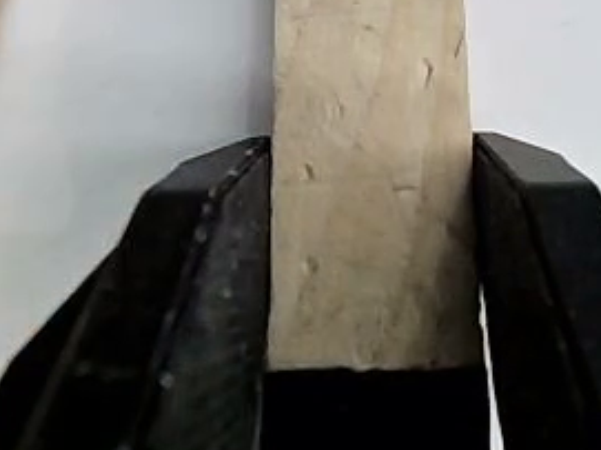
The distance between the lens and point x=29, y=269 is 11.1 centimetres.
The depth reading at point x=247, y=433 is 7.9 centimetres.
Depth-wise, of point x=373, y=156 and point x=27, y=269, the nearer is point x=373, y=156.
